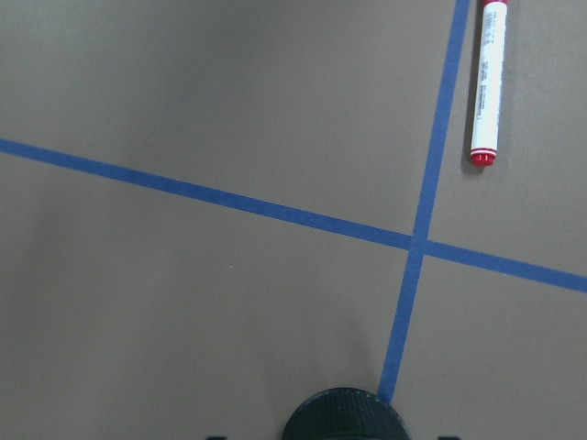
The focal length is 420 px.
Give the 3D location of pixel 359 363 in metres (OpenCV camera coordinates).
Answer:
(0.043, 0.093, 0.272)

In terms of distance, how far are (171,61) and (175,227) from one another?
12.4cm

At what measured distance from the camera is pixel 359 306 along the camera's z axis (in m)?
0.277

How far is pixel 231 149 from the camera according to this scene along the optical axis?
299 millimetres

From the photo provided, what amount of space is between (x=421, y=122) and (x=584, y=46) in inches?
4.99

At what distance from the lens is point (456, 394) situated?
0.870 feet

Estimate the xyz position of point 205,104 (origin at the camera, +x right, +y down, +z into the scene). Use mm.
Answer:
(-63, -82, 306)

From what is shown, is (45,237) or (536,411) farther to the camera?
(45,237)

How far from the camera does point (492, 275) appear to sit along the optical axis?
27.4 centimetres

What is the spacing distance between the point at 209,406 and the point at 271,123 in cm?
19.5

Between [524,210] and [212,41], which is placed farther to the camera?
[212,41]

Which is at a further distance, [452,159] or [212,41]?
[212,41]

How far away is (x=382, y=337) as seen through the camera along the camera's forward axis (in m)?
0.273

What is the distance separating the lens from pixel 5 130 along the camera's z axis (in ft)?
1.030

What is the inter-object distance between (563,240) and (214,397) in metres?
0.249

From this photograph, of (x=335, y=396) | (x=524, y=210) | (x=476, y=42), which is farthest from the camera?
(x=476, y=42)

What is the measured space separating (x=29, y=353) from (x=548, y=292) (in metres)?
0.346

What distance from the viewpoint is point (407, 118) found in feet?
0.964

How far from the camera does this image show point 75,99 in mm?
314

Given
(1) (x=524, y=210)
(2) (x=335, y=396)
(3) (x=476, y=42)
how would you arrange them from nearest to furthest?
(2) (x=335, y=396) → (1) (x=524, y=210) → (3) (x=476, y=42)

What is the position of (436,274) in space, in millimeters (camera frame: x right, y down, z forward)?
(93, 37, 277)

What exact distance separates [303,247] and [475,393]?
0.142 m

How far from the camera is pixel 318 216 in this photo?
288 millimetres
